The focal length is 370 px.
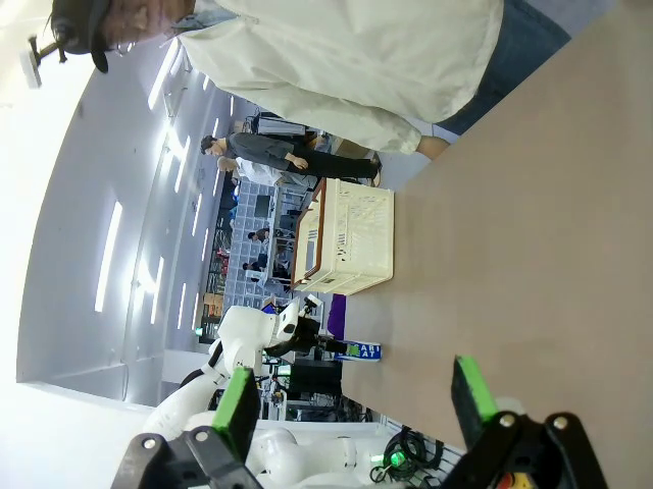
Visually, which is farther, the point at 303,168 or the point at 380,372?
the point at 303,168

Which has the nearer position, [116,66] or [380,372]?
[380,372]

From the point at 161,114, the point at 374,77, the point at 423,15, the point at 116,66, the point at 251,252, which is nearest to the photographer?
the point at 423,15

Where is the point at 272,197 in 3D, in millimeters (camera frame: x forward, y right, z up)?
(6389, -930, 937)

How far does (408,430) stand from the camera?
0.91m

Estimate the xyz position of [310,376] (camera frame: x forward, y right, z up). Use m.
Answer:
(3.028, -0.130, -1.077)

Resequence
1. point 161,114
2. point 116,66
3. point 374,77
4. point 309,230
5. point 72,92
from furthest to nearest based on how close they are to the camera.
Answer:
point 161,114, point 116,66, point 72,92, point 309,230, point 374,77

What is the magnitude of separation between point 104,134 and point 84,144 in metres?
0.34

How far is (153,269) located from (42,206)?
3002mm

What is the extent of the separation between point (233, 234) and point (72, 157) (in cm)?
422.2

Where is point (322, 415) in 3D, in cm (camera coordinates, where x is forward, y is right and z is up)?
(371.9, -3.3, -178.0)

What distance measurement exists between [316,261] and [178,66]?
13.634 feet

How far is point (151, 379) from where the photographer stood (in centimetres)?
484.0

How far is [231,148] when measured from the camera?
3136 millimetres

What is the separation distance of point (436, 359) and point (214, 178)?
608.1 centimetres

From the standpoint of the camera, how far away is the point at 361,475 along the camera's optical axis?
92.0 centimetres

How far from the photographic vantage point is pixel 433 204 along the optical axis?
79.0 centimetres

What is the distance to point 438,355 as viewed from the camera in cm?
68.7

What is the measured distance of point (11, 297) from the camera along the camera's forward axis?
151.8 centimetres

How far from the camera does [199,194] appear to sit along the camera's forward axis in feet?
19.29

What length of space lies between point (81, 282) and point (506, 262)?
2851mm

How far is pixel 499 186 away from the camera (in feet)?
1.87
